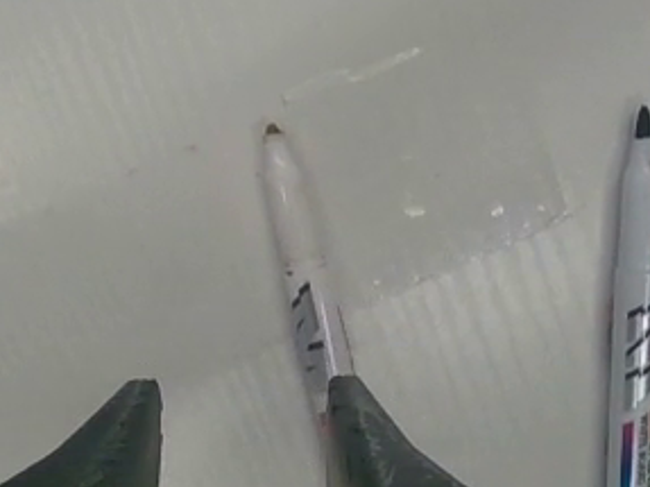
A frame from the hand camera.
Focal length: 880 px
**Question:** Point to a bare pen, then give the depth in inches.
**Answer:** [293, 238], 7.4 in

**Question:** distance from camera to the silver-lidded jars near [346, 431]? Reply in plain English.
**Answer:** I can't spot any silver-lidded jars.

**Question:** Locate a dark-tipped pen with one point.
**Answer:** [637, 306]

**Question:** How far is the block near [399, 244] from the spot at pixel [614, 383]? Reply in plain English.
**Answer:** I don't see the block anywhere in the frame.

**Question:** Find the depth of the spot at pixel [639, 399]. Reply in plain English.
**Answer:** The distance from the camera to the spot at pixel [639, 399] comes out to 8.0 in.

